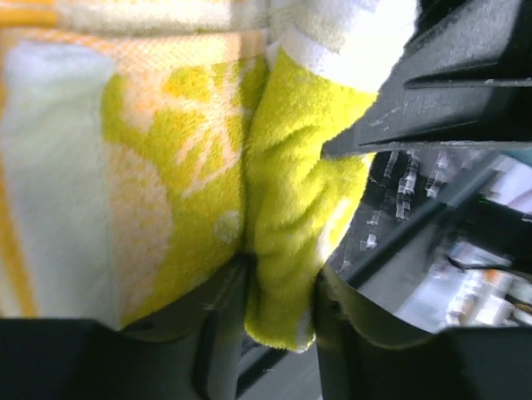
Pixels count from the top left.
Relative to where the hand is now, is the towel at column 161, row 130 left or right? Left.
